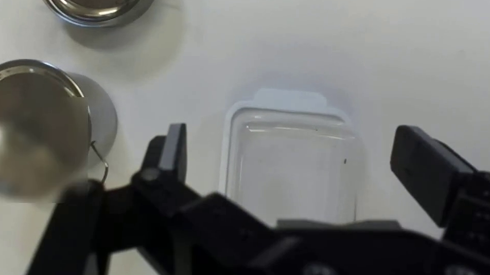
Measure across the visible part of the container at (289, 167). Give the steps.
True span ≈ 11.5 cm
Edges: (221, 151), (364, 165)
Span in the image = √((364 - 221)² + (165 - 151)²) = 144 px
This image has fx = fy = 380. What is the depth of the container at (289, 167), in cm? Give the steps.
Depth = focal length · true span / span in the image = 380 · 11.5 / 144 = 30.3 cm
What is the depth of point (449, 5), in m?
0.300
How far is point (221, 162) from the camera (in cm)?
31.3
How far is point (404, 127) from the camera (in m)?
0.154
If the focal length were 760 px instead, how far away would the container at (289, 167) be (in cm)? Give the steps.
Depth = focal length · true span / span in the image = 760 · 11.5 / 144 = 60.7 cm
